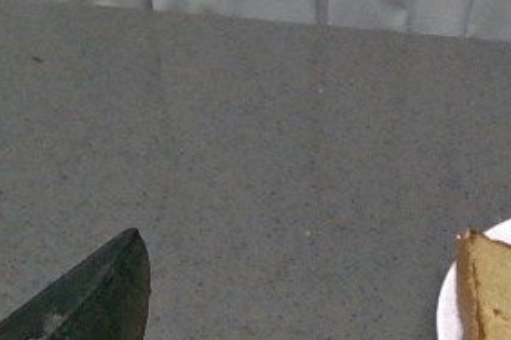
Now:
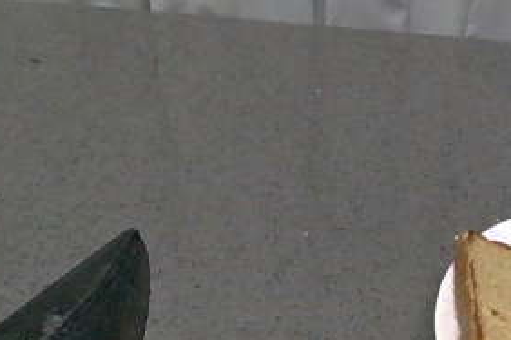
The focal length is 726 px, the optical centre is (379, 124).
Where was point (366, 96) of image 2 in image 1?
[368, 96]
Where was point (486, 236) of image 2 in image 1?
[488, 235]
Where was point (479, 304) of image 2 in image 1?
[481, 303]
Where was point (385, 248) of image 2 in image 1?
[386, 247]
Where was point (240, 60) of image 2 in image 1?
[241, 59]
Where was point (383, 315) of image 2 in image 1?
[385, 314]
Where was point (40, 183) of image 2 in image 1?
[43, 181]
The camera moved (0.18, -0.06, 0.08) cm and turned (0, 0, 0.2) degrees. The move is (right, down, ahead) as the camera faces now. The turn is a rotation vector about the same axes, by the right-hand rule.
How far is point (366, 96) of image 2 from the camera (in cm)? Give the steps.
Match in image 1: (368, 96)
Lens distortion: small
With the camera's turn undone = (368, 96) rotated by (0, 0, -0.2) degrees = (368, 96)
Shift in x = 368 − 366 = 2 px, too small to triangulate
Depth by eye ≈ 64.0 cm
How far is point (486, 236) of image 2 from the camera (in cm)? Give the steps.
Match in image 1: (488, 235)
Lens distortion: small
With the camera's turn undone = (488, 235) rotated by (0, 0, -0.2) degrees = (488, 235)
Shift in x = 488 − 486 = 2 px, too small to triangulate
Depth by eye ≈ 43.6 cm
